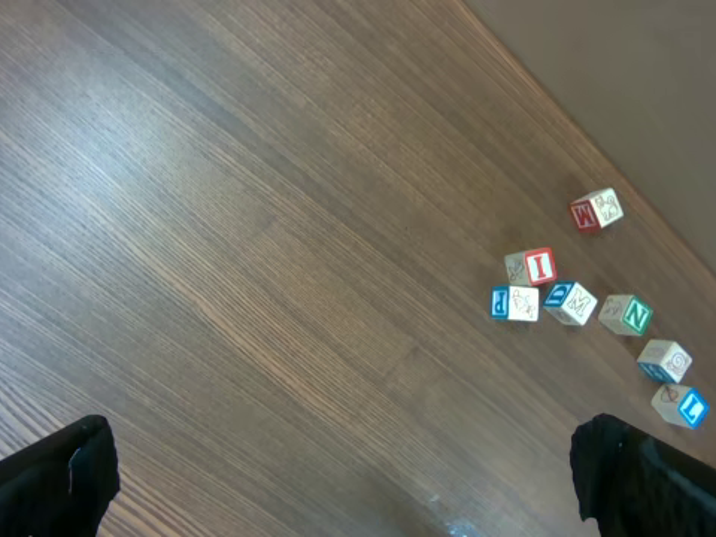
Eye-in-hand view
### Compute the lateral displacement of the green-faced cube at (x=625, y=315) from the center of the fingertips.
26.0 centimeters to the right

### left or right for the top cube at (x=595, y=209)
right

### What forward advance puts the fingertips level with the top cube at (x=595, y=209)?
approx. 36.8 centimeters

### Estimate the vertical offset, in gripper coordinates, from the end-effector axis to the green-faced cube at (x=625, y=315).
17.0 centimeters down

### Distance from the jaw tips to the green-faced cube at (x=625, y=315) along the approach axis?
approx. 32.5 centimeters

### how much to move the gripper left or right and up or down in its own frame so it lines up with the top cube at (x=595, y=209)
23.0 centimeters to the right and 7.8 centimeters down

